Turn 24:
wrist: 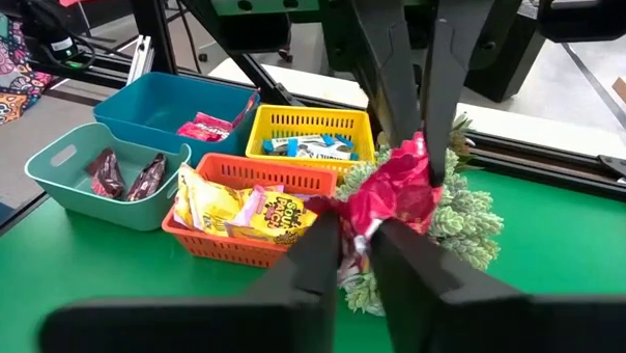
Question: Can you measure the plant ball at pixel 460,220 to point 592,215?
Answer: Best guess: 33.0cm.

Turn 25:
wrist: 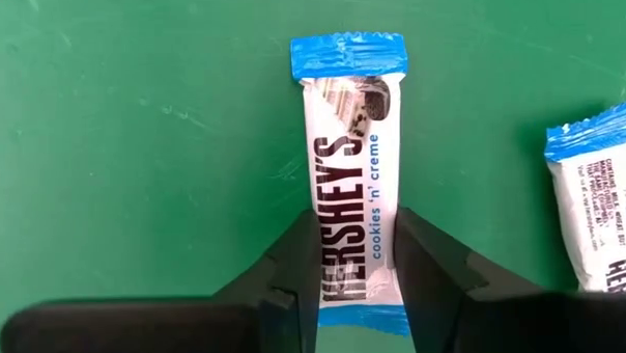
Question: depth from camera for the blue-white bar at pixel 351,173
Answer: The camera is 9.6cm from the blue-white bar at pixel 351,173.

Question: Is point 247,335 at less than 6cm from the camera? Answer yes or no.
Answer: Yes

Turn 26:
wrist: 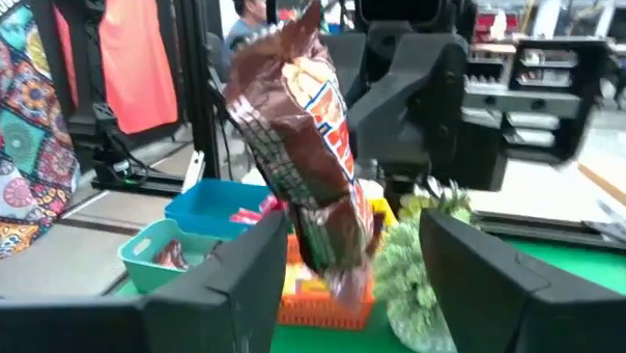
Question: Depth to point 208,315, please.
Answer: 5.0cm.

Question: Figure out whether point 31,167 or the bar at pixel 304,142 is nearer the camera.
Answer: The bar at pixel 304,142 is nearer the lens.

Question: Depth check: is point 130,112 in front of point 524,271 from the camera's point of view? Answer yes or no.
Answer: No

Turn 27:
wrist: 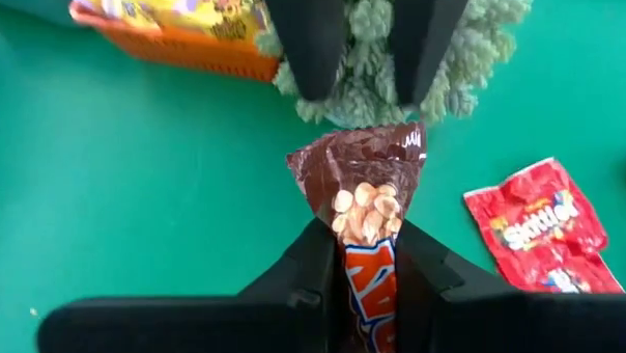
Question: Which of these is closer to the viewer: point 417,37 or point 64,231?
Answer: Point 417,37.

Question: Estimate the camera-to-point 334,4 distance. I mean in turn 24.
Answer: 12.7cm from the camera.

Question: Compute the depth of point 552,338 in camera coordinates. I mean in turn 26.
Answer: The camera is 5.3cm from point 552,338.

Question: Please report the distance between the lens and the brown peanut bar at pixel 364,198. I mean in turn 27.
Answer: It's 8.1cm away.

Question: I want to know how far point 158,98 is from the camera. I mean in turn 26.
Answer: Estimated at 312.9cm.

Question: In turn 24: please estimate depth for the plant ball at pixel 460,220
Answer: Maybe 22.9cm.

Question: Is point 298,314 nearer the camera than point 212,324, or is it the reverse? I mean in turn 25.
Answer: It's point 212,324.

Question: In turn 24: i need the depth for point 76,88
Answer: Estimated at 203.0cm.

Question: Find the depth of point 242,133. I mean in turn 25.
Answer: Its depth is about 10.1cm.

